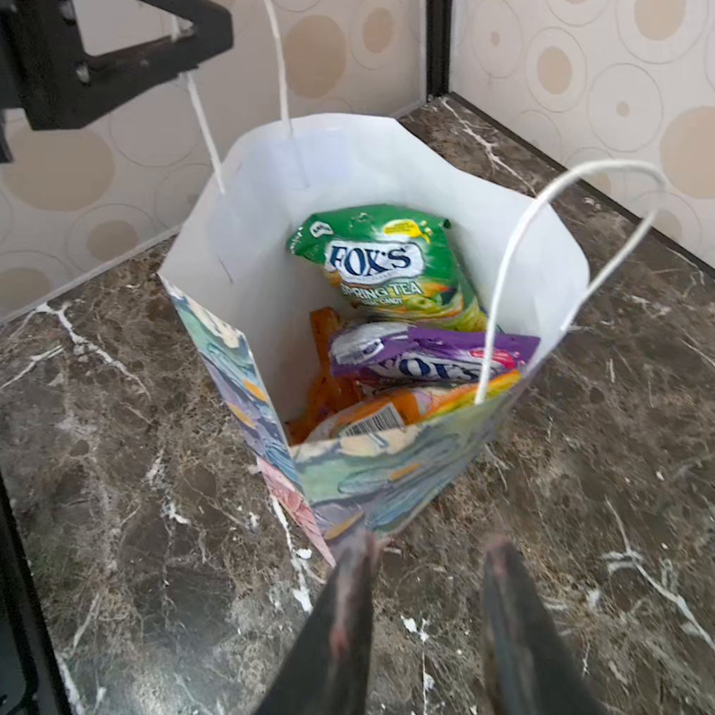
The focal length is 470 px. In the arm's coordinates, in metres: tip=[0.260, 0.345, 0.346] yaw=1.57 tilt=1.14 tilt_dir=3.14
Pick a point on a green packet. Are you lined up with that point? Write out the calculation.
Green packet: at (383, 253)
Where the gripper would land, going straight down: (422, 662)
Gap right in the image ≈ -0.025 m
Gap up in the image ≈ 0.202 m
Image right, in the arm's axes = (cos(yaw), sin(yaw)) = (cos(1.57), sin(1.57)) = (0.001, 1.000)
Image up, in the arm's axes = (-sin(yaw), cos(yaw)) = (-1.000, 0.001)
Move = gap right * image right + gap up * image up = -0.025 * (0.001, 1.000) + 0.202 * (-1.000, 0.001) = (-0.202, -0.025) m
New position = tip + move = (0.260, 0.345) + (-0.202, -0.025) = (0.058, 0.320) m
Distance to move = sqrt((-0.202)^2 + (-0.025)^2) = 0.204 m
Lined up (within 0.02 m)? 0.204 >= 0.02, so no
